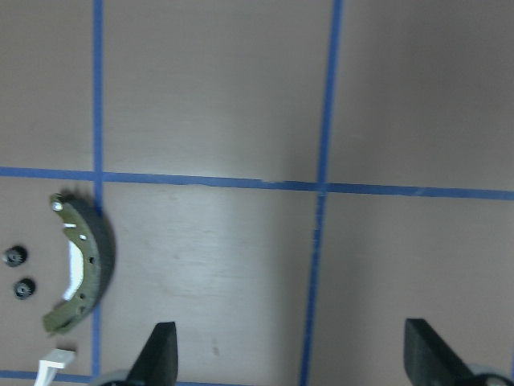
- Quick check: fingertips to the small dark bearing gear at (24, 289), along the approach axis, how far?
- 24.4 cm.
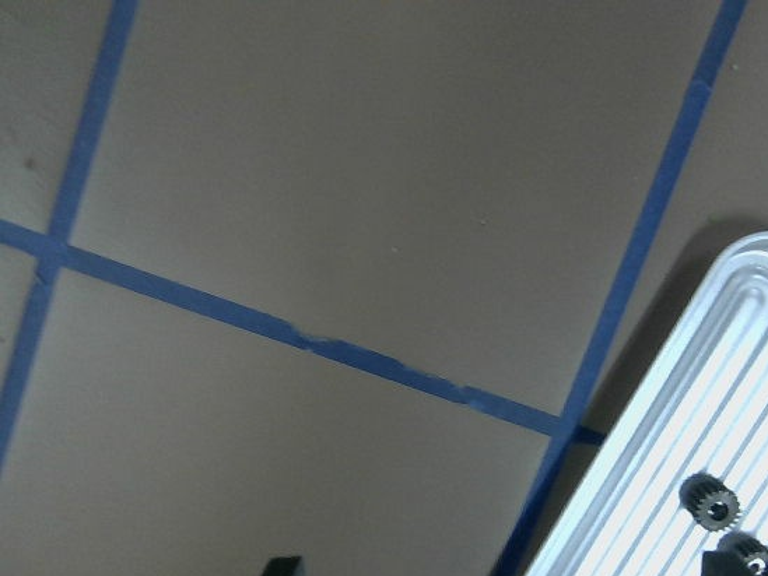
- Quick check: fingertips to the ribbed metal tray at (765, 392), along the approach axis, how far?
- 14.3 cm.
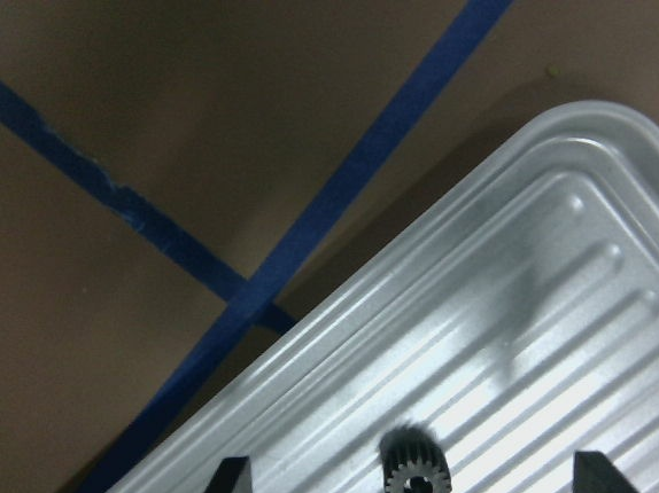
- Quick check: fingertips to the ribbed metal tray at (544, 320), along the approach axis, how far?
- 1.5 cm.
